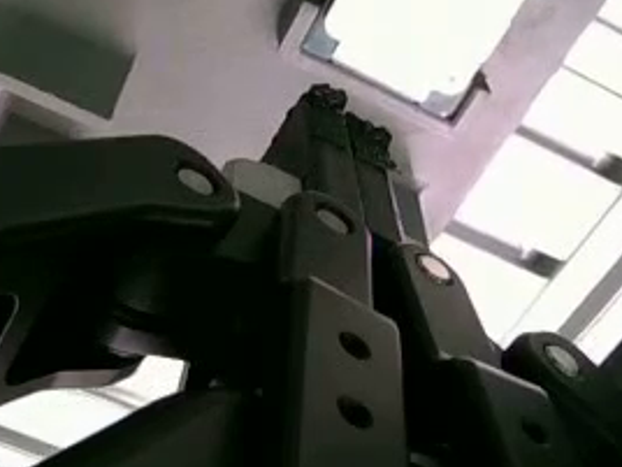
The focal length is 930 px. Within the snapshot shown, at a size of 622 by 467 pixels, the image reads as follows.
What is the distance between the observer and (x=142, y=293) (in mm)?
107

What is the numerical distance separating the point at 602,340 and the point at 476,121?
102 millimetres

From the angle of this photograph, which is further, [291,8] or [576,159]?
[576,159]

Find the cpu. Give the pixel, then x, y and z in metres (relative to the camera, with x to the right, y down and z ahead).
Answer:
(432, 5), at (0.031, -0.058, 0.237)

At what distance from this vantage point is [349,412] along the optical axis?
86mm

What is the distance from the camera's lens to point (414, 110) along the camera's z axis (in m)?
0.255

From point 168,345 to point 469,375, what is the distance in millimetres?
35

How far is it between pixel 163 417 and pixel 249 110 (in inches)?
7.66

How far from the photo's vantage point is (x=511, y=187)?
0.958ft

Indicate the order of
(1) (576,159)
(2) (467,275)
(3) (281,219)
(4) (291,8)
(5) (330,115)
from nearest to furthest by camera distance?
(3) (281,219) → (5) (330,115) → (4) (291,8) → (1) (576,159) → (2) (467,275)

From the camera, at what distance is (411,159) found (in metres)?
0.278

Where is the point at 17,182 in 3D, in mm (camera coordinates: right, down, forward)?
(-31, -5, 95)

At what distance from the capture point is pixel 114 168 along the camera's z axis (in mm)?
107

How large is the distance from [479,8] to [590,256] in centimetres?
10.7

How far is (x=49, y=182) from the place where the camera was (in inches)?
3.86

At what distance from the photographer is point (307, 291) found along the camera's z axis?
98mm

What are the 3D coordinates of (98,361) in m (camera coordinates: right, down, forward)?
(-0.025, 0.015, 0.107)

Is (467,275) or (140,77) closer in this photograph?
(140,77)
